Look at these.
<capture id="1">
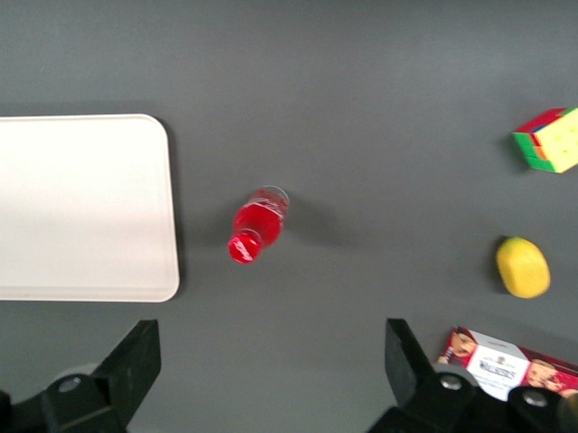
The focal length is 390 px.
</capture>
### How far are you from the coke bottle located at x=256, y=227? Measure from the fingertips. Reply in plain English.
Something like 0.230 metres.

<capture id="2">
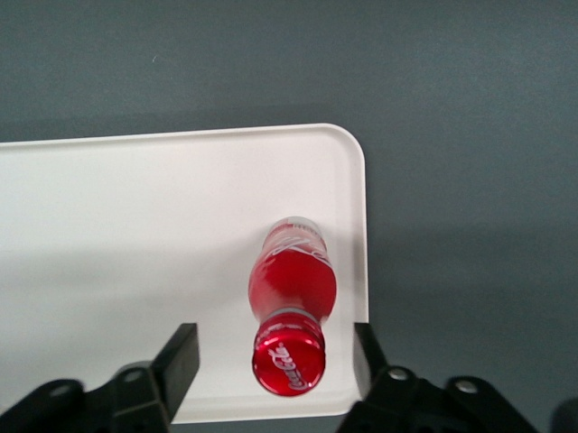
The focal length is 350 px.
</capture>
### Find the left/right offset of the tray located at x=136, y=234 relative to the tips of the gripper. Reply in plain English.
Maybe 0.131 metres to the left.

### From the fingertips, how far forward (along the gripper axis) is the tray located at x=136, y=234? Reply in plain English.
The tray located at x=136, y=234: 0.159 metres.

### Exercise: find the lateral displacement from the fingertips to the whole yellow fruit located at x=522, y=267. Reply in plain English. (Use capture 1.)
Just about 0.299 metres to the right.

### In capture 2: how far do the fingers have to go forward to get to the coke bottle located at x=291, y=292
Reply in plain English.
About 0.017 metres along the axis.

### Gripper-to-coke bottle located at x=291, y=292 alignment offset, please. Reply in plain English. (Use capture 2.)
Slide 0.009 metres to the right and 0.014 metres up.

